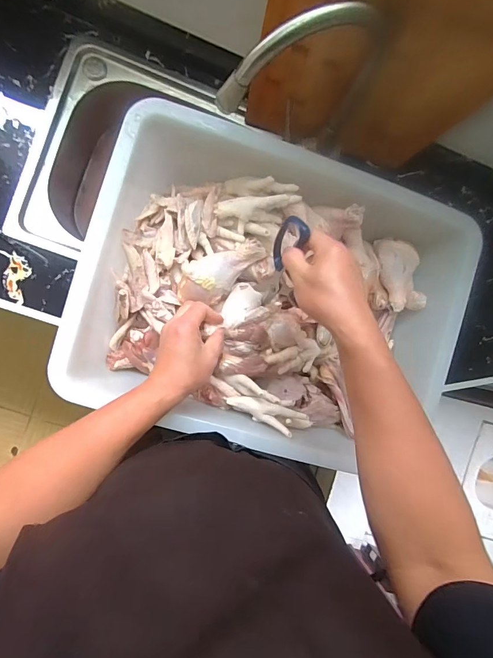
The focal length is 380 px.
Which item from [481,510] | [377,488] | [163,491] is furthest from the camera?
[481,510]

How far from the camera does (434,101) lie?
468 mm

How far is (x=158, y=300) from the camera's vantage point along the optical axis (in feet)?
1.71

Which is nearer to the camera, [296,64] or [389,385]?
[389,385]

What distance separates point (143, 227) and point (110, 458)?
312 millimetres

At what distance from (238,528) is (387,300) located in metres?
0.43

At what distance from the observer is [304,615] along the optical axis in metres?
0.20

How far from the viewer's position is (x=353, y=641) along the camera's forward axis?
0.624 feet

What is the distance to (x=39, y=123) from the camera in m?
0.56

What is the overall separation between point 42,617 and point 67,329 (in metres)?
0.33

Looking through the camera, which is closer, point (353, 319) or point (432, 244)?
point (353, 319)

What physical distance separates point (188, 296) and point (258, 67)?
10.15 inches

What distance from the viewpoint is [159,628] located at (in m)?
0.18

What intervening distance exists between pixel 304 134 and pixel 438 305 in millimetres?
319

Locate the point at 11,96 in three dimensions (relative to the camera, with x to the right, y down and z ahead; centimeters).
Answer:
(-34.0, -33.5, 55.2)

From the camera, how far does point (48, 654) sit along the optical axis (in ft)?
0.52

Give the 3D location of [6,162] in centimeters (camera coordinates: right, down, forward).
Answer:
(-35.1, -24.3, 55.6)

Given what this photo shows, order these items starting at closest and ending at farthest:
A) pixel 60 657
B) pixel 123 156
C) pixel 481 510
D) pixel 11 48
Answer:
pixel 60 657 < pixel 123 156 < pixel 11 48 < pixel 481 510

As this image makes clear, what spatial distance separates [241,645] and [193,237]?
436mm

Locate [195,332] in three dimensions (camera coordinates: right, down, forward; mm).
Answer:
(-60, 4, 440)

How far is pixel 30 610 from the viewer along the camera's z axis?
175 millimetres

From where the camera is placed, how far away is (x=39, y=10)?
0.54m

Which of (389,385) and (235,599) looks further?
(389,385)
